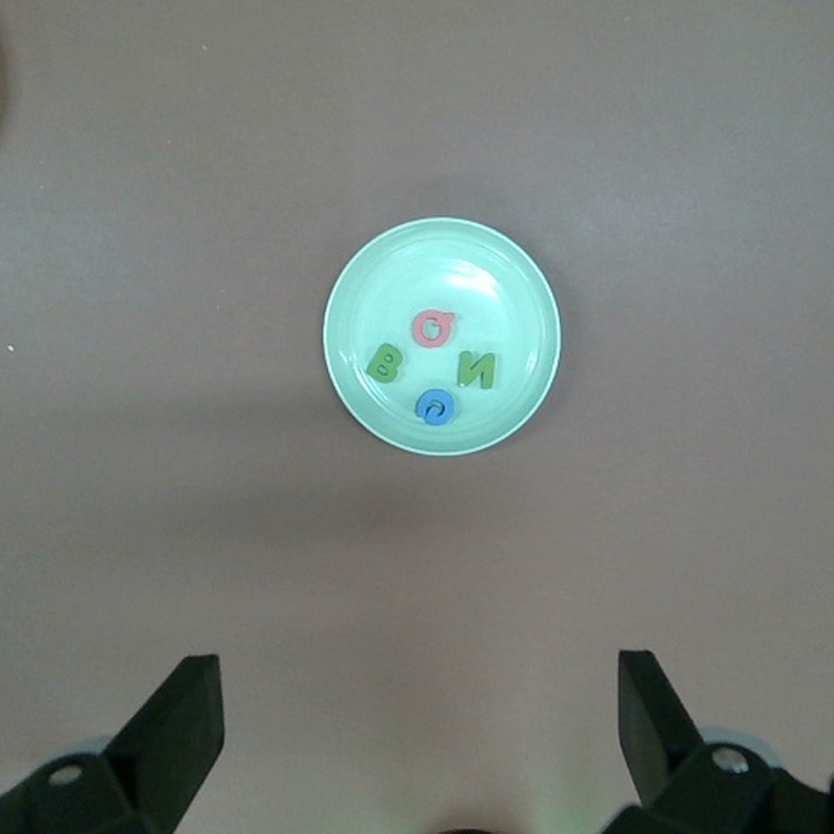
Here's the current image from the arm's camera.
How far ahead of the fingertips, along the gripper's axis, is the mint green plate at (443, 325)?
In the pointing direction, the distance still to close between the jaws and the mint green plate at (443, 325) is 0.429 metres.
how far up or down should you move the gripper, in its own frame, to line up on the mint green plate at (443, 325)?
The gripper's vertical error to the mint green plate at (443, 325), expressed in its own frame, is 0.092 metres up.
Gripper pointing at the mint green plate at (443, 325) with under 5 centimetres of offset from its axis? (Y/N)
N
